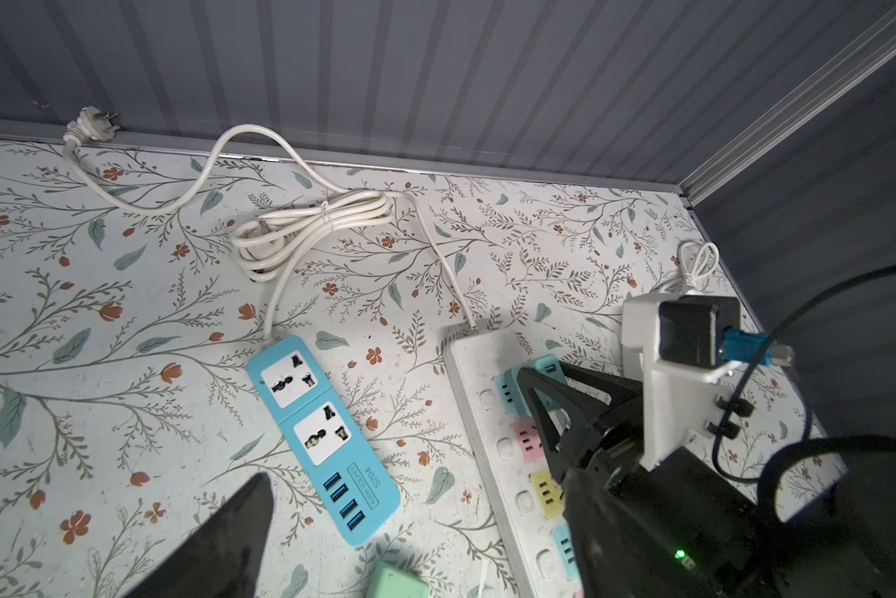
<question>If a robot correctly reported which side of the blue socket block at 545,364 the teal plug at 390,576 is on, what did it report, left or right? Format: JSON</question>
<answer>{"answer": "left"}</answer>
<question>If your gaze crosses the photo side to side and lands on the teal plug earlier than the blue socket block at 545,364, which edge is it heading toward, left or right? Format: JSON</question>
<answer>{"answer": "right"}</answer>
